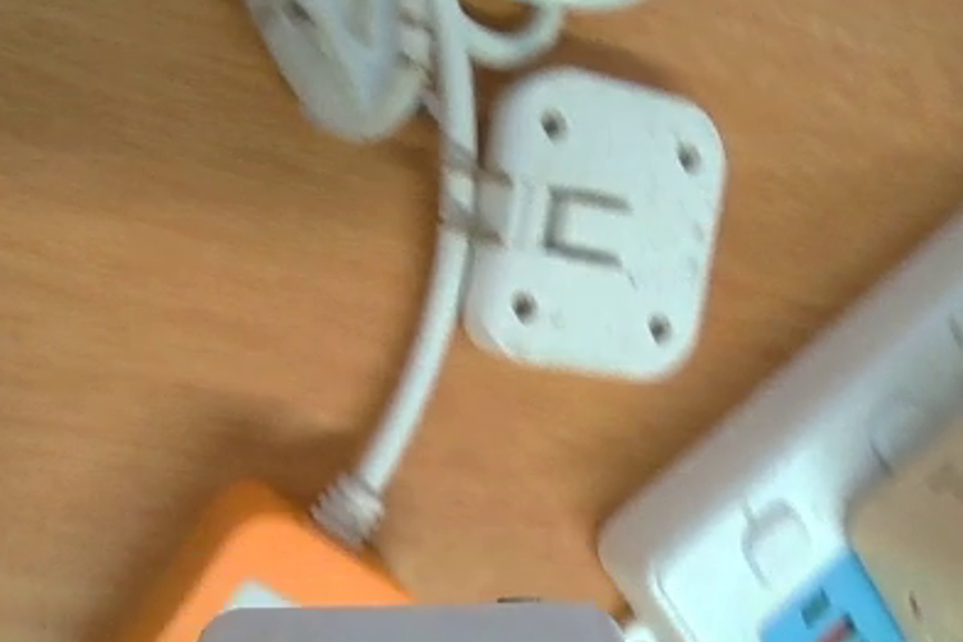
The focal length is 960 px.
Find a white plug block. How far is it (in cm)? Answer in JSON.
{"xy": [604, 185], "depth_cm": 21.4}
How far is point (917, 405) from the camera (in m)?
0.23
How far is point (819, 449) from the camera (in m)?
0.22
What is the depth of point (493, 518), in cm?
23.5
